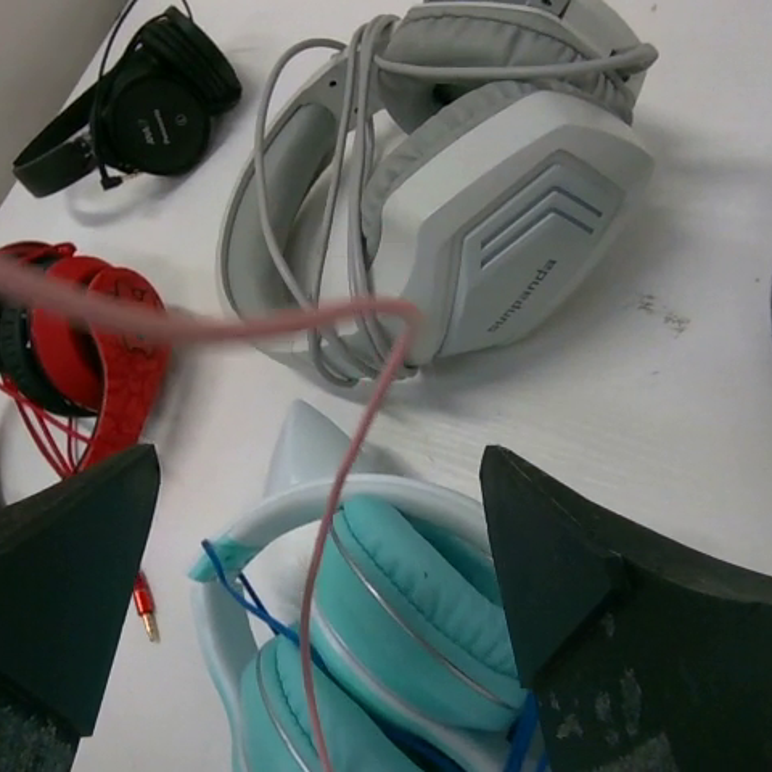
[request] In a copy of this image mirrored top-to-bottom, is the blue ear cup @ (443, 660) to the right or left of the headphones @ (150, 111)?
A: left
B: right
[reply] B: right
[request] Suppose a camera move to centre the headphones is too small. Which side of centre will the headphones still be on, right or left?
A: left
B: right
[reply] A: left
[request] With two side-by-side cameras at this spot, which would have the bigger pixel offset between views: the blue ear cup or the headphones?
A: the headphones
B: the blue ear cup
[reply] B: the blue ear cup
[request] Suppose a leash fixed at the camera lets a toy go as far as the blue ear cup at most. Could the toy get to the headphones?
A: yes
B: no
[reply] B: no
